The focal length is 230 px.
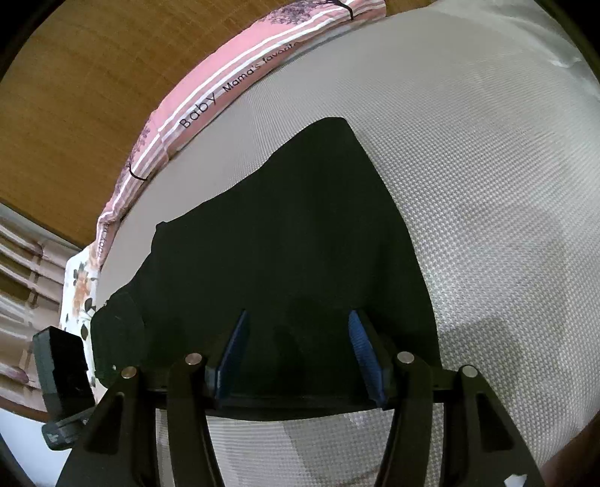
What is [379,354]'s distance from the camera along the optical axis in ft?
0.248

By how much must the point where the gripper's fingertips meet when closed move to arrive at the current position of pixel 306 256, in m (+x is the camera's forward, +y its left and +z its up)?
(0.017, -0.004, 0.035)

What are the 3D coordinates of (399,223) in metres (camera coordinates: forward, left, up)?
(0.125, -0.059, 0.018)

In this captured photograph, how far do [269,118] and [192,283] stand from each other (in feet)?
0.756

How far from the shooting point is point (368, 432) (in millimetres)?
100

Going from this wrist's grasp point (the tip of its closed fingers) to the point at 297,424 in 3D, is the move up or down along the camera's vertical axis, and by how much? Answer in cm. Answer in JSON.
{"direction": "down", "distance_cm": 7.8}

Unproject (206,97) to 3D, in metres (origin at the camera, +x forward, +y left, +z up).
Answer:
(0.344, 0.175, 0.300)

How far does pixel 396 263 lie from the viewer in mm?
118

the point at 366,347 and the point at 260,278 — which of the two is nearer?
the point at 366,347

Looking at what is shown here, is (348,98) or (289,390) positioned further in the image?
(348,98)

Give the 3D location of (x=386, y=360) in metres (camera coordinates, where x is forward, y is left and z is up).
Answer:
(0.072, -0.031, -0.038)

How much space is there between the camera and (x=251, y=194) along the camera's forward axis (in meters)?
0.193

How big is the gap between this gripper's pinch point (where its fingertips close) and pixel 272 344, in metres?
0.029

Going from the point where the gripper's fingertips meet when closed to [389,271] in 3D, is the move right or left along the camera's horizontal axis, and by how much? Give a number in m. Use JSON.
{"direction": "right", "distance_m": 0.048}

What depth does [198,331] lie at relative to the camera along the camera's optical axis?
0.184 meters

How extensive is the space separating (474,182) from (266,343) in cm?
17.6

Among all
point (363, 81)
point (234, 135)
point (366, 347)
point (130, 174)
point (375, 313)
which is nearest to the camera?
point (366, 347)

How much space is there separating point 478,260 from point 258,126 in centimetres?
29.6

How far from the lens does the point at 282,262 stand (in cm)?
15.7

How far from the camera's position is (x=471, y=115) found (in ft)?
0.410

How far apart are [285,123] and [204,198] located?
5.61 inches

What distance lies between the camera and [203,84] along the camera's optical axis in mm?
328

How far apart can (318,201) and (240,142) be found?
0.200 meters

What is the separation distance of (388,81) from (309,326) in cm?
25.4

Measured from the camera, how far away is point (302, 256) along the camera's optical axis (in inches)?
5.84

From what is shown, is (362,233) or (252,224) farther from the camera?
(252,224)

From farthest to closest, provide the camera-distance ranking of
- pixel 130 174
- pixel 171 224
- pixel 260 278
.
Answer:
pixel 130 174 > pixel 171 224 > pixel 260 278
